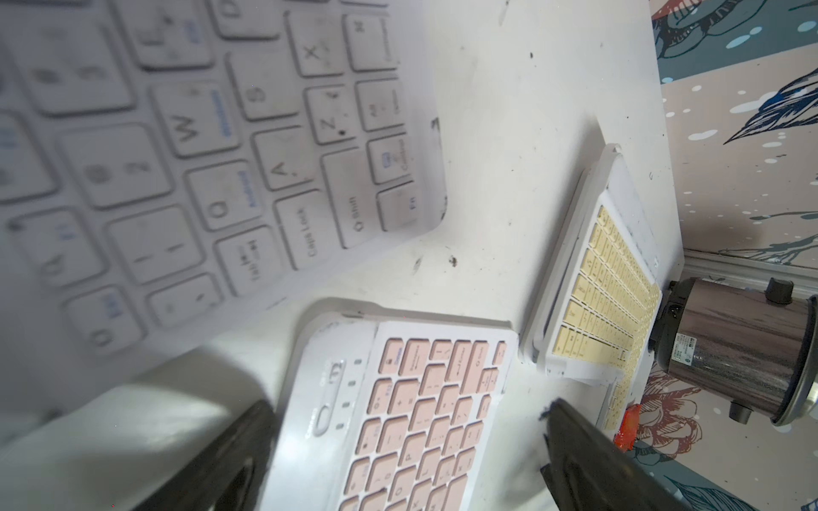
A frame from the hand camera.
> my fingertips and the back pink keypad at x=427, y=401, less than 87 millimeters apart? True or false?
True.
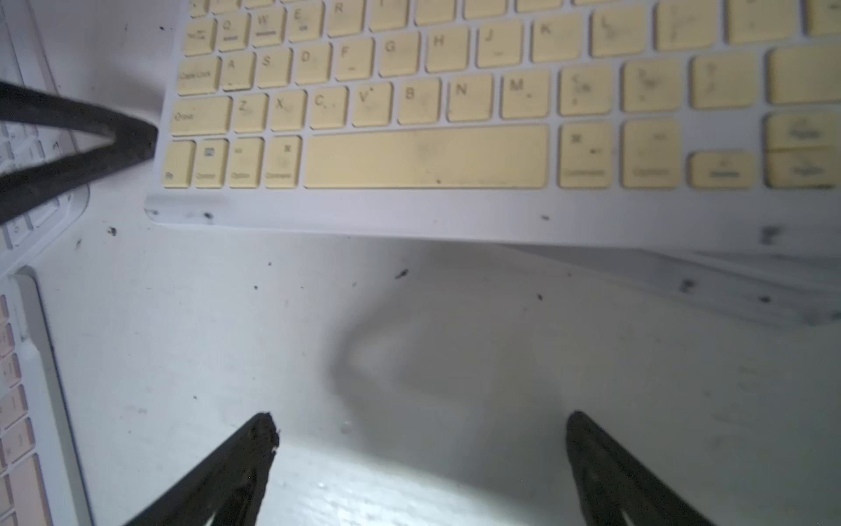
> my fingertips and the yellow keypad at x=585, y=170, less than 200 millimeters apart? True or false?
True.
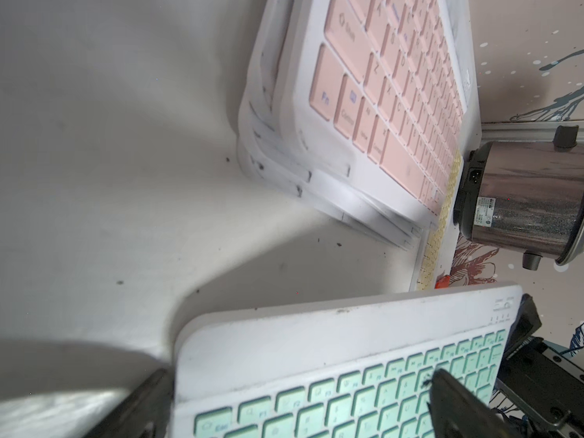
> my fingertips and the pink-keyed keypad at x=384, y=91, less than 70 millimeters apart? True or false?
False.
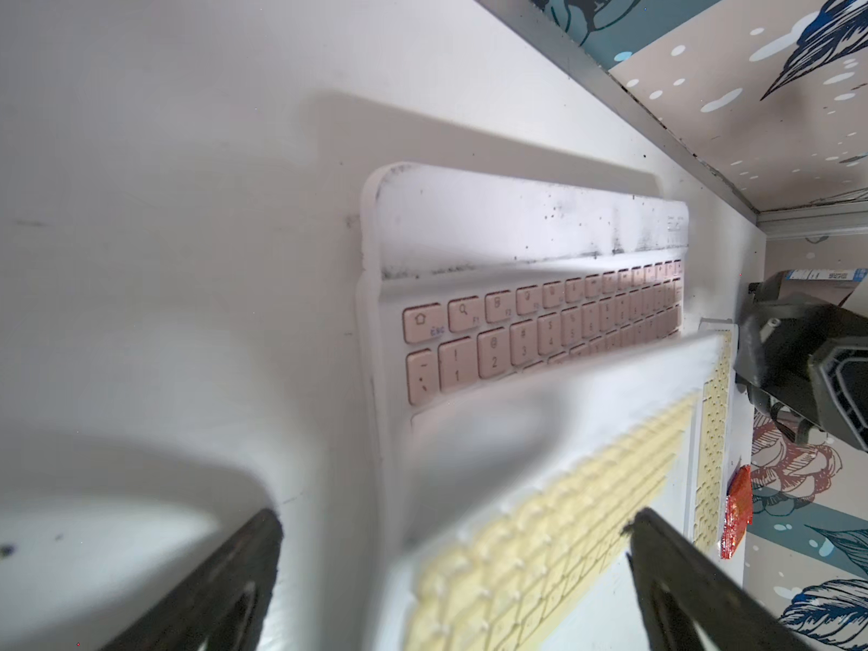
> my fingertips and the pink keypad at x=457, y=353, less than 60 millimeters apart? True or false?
True.
